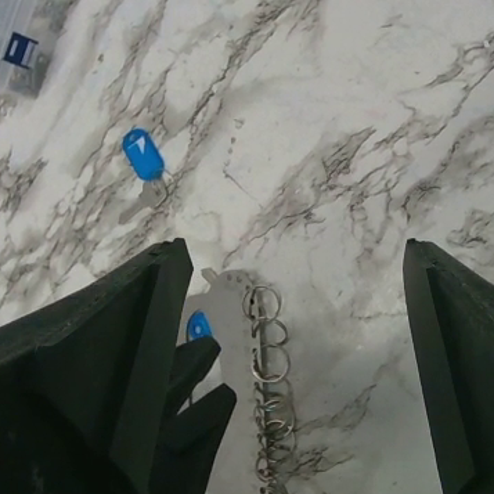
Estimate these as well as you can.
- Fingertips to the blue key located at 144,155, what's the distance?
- 11 inches
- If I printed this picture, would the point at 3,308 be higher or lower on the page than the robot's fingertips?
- lower
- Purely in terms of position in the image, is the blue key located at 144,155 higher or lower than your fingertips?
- higher
